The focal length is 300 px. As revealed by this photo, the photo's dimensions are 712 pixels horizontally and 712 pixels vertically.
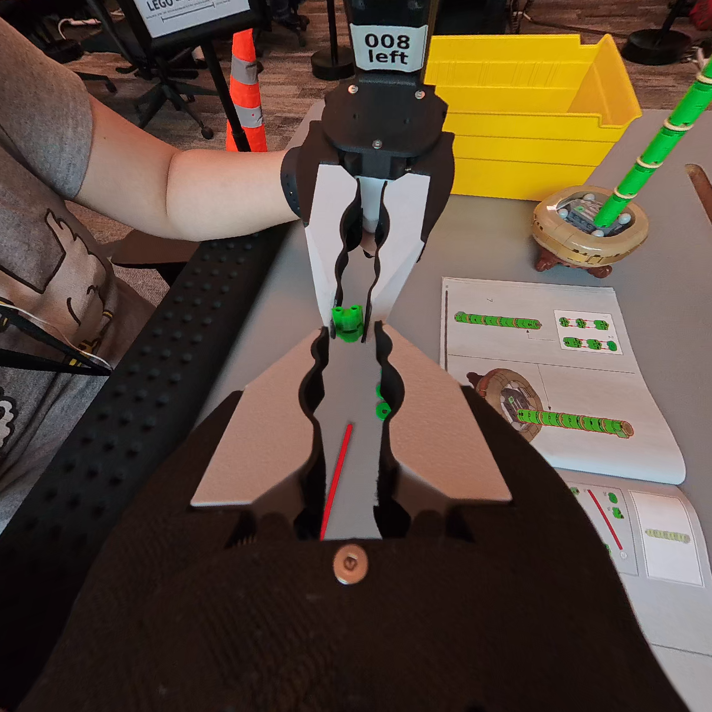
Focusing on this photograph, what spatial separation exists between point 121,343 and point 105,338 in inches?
0.70

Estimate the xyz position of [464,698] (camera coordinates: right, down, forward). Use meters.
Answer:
(0.014, 0.043, 0.038)

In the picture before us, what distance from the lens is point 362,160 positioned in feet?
0.594

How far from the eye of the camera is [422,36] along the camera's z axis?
0.153 meters

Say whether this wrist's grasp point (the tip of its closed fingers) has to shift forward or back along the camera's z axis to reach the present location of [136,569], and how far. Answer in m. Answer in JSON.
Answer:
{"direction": "back", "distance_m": 0.100}

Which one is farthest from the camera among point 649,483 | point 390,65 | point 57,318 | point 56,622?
point 57,318

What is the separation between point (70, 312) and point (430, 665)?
1.246ft

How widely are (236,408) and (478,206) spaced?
42.4 centimetres

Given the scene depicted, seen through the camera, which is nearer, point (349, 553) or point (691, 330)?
point (349, 553)

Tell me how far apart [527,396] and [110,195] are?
454 mm

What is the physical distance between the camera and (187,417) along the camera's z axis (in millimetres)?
265

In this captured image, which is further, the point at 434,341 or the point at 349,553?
the point at 434,341

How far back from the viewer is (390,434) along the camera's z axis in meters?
0.079

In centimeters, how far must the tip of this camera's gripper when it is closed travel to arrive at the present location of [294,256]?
25.8

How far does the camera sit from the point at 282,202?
31.2cm

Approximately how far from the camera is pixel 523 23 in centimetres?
251.7

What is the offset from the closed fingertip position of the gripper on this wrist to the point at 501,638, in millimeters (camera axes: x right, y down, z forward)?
(22, 53, -111)

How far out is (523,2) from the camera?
2.555 m

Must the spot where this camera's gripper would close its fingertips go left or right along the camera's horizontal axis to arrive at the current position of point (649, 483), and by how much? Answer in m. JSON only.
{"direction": "right", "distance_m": 0.224}

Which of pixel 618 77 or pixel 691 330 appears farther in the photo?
pixel 618 77

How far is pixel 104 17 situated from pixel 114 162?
2.127 meters

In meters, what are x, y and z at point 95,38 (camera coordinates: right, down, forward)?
(-1.396, -1.701, 1.598)

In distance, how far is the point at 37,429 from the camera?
0.272 metres

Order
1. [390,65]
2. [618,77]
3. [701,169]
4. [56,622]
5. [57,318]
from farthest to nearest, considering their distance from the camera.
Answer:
[701,169] → [618,77] → [57,318] → [56,622] → [390,65]

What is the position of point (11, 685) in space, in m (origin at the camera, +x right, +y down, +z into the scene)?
(-0.207, 0.199, 0.180)

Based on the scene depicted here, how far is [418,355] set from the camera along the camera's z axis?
11.1 centimetres

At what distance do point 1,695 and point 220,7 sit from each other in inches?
37.58
